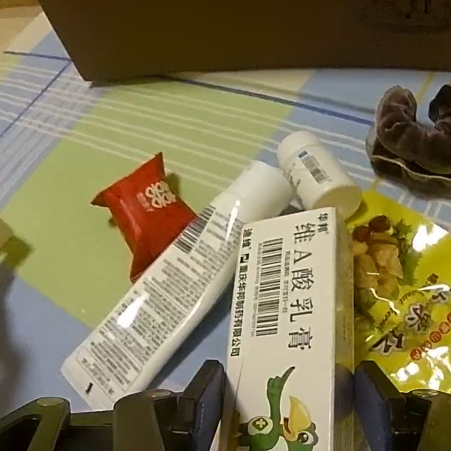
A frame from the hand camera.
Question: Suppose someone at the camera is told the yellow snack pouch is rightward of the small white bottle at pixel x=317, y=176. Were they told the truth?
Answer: yes

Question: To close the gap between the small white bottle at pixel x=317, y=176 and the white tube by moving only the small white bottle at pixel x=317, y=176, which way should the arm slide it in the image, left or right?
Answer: left

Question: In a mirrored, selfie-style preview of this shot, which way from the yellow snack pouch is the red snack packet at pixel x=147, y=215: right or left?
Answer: right

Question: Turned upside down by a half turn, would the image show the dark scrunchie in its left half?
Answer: yes

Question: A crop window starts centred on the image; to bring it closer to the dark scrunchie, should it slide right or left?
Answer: right

